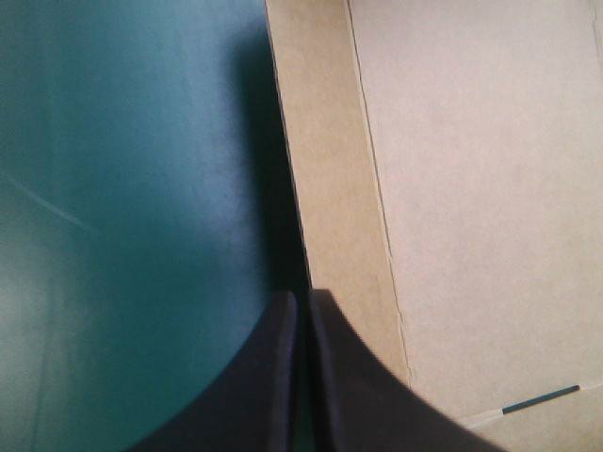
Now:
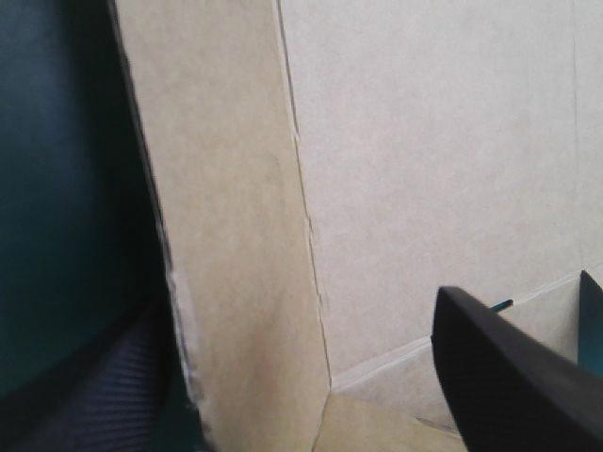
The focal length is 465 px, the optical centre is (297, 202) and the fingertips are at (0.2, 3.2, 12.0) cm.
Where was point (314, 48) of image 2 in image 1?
[402, 203]
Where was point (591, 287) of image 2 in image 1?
out of view
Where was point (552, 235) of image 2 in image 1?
out of view
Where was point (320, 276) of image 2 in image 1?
[410, 354]
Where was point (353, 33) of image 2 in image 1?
[429, 191]
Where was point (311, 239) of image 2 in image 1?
[402, 328]
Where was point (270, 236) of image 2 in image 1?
[371, 325]
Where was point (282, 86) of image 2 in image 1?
[379, 229]
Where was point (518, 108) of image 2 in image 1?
[570, 231]
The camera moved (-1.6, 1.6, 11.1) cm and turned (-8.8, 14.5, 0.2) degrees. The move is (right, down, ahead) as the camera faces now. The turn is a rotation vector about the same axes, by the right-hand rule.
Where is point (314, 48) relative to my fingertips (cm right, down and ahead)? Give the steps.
Same point in image 1: (402, 203)
Lens distortion: small
Corrected for the turn = (402, 203) rotated by (8.8, -14.5, -0.2) degrees = (283, 131)
Parallax in y = 131 − 48 = 83 px
Pixels from centre = 131 − 202 = -71 px
Depth = (focal length × move down − pixels from centre × move ahead) / parallax = (465 × 1.6 − (-71) × 11.1) / 83 = (744 − (-788.1)) / 83 = 1532.1 / 83 = 18.5 cm
Right of the camera = (x − centre x) × depth / focal length = (314 − 297) × 18.5 / 465 = 0.7 cm
Down from the camera = (y − centre y) × depth / focal length = (48 − 202) × 18.5 / 465 = -6.1 cm
From the fingertips = (right, down, depth) − fingertips = (0.7, -6.1, 18.5) − (0.2, 3.2, 12.0) = (0.5, -9.3, 6.5) cm
Would closing now pinch that exact spot? no
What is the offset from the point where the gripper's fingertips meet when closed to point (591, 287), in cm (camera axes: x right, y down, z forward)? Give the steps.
Same point in image 1: out of view, so can't triangulate
Depth by eye ≈ 28.7 cm
Right of the camera ≈ 17.9 cm
Down from the camera ≈ 5.2 cm
From the fingertips = (right, down, depth) − fingertips = (17.9, 5.2, 28.7) − (0.2, 3.2, 12.0) = (17.7, 2.0, 16.7) cm
Would closing now pinch that exact spot? no
